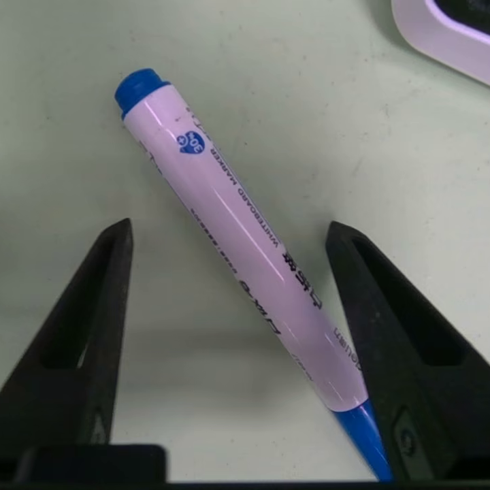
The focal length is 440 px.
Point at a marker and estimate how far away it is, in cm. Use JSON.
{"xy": [248, 252], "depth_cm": 11.6}
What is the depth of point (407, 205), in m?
0.127
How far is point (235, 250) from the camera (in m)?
0.116
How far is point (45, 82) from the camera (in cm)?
12.6
